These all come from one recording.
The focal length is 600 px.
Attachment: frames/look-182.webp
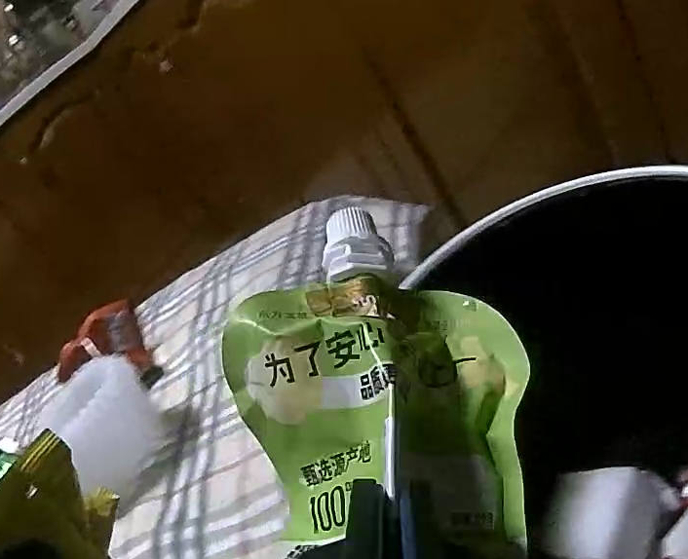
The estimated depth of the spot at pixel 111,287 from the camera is 155 cm.
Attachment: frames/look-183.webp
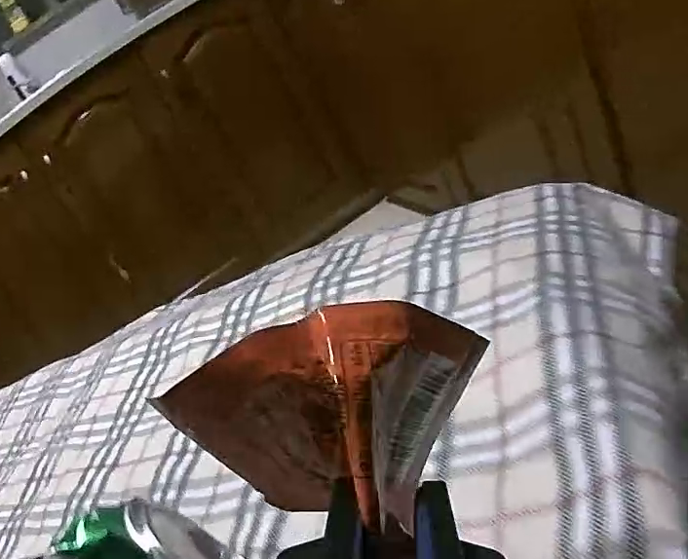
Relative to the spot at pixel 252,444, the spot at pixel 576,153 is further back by 73 cm.
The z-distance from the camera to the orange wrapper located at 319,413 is 13 cm.
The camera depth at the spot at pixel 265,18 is 144 cm.
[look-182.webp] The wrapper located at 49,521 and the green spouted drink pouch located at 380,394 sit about 10 cm from each other.
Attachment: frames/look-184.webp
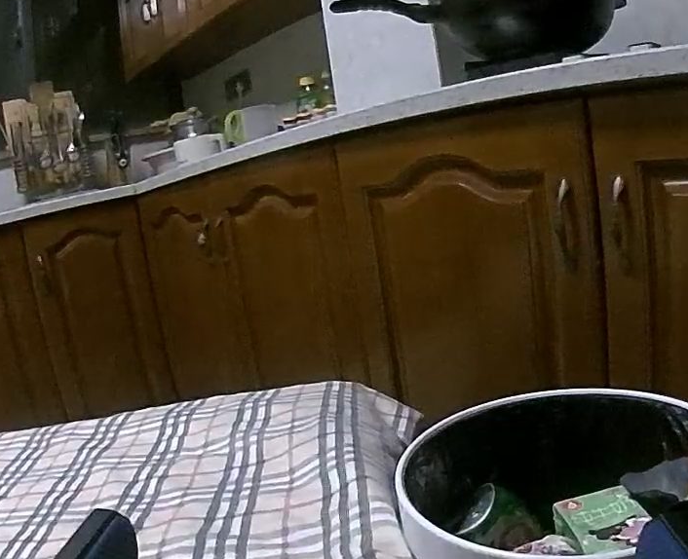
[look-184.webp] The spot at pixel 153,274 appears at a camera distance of 171 cm.
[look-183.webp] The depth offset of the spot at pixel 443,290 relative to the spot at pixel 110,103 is -99 cm.
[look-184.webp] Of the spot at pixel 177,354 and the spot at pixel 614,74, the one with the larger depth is the spot at pixel 177,354.
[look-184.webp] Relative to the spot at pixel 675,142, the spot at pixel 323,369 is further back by 60 cm.
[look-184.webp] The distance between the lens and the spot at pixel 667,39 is 112 cm.
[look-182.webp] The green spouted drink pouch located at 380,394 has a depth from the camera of 13 cm.
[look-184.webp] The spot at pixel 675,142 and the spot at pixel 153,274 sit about 144 cm from each other.
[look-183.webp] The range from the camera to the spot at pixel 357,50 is 123 cm.
